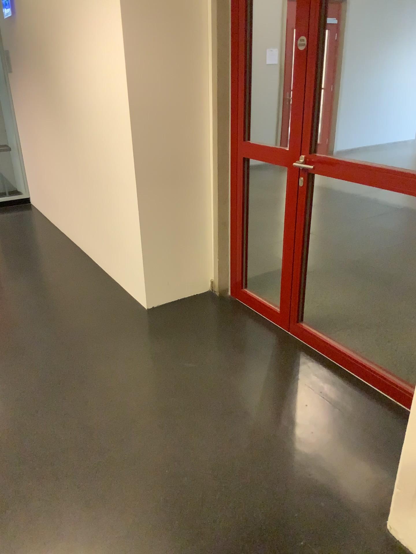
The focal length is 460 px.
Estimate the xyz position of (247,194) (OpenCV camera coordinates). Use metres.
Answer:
(0.26, -0.50, 3.00)

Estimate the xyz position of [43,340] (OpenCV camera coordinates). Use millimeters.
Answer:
(-1007, 424, 2824)

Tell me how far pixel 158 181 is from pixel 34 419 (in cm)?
154

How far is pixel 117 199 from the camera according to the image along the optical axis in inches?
123

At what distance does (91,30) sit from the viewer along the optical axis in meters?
2.82

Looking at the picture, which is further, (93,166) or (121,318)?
(93,166)

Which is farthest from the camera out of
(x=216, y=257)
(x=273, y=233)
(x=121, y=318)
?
(x=273, y=233)

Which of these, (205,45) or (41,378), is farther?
(205,45)

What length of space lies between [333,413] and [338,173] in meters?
1.15

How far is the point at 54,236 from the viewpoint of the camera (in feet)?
15.4

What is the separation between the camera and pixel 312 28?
2156 mm

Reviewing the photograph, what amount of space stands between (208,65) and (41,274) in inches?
83.4

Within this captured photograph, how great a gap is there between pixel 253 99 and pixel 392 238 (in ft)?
6.11

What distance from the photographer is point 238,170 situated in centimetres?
285

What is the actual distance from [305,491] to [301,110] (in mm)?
1749

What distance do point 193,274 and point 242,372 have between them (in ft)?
3.26

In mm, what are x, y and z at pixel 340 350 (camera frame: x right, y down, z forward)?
(725, 435, 2504)

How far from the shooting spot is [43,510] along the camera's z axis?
1723 mm

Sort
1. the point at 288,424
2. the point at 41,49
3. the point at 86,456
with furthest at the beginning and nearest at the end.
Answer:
the point at 41,49 → the point at 288,424 → the point at 86,456

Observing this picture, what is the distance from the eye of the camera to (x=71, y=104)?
3.49m

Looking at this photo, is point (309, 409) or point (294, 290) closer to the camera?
point (309, 409)

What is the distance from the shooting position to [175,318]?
10.00ft

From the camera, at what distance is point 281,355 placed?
2639 mm
